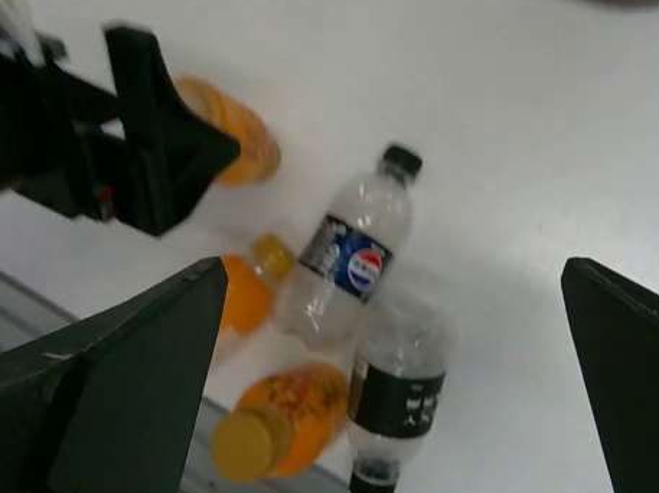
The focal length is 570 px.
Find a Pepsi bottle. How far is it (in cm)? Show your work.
Pixel: (336, 276)
Opposite edges: (302, 339), (405, 149)
Size in the image = √((405 − 302)² + (339 − 149)²) = 216 px
Physical size ≈ 15.0 cm
Depth = focal length × physical size ÷ size in the image = 570 × 15.0 ÷ 216 = 39.6 cm
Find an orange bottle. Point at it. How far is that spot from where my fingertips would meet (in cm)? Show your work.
Where the fingertips would meet: at (391, 271), depth ≈ 14.9 cm
Orange bottle: at (287, 417), depth ≈ 33.4 cm
Ahead = object depth − fingertip depth = 33.4 − 14.9 = 18.5 cm
Right of the fingertips ≈ -6.4 cm
Down from the fingertips ≈ 11.6 cm
Total distance = √(ahead² + right² + down²) = √(18.5² + (-6.4)² + 11.6²) = 22.8 cm
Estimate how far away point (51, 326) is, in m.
0.485
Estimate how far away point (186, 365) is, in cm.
12.2
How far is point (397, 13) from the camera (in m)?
0.461
